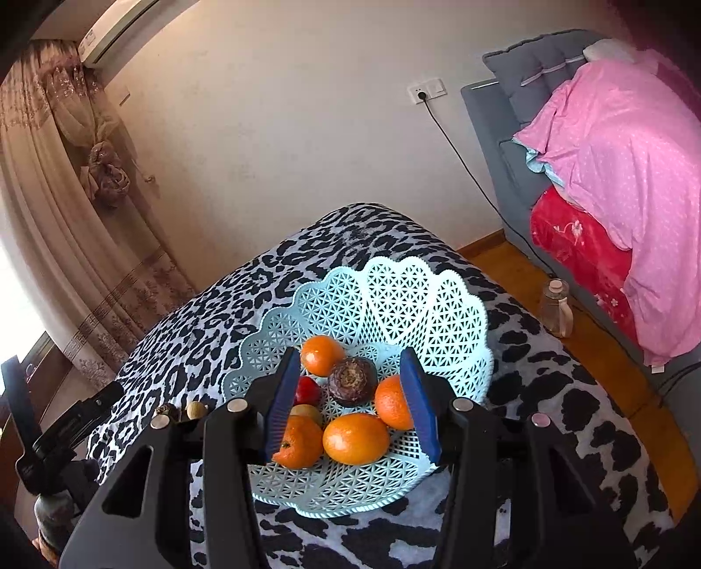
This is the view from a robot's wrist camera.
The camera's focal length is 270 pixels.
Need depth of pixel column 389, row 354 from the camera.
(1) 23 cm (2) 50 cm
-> 1
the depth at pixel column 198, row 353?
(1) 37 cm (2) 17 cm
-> 1
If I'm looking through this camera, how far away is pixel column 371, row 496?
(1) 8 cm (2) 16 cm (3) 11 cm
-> 3
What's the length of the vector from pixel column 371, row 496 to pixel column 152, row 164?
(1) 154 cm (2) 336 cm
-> 1
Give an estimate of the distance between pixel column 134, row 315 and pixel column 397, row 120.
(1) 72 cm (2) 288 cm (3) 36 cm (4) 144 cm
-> 4
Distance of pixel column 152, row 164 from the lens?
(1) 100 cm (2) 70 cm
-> 1
